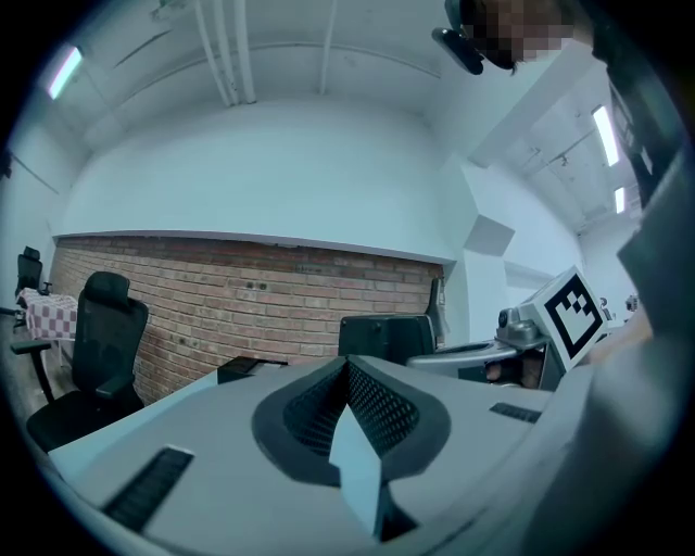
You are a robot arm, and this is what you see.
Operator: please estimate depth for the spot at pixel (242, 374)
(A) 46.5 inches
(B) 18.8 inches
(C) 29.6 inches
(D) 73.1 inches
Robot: B
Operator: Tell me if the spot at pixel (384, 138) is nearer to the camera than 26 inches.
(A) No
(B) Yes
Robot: A
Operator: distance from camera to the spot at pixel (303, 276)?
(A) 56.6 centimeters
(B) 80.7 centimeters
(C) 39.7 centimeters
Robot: B
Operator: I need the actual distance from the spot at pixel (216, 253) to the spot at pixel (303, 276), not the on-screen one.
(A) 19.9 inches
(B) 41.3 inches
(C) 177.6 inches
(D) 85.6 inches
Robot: A
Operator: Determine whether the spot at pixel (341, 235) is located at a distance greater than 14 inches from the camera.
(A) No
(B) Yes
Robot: B
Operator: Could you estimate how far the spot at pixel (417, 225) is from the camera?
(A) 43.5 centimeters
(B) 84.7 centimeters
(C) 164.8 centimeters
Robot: B
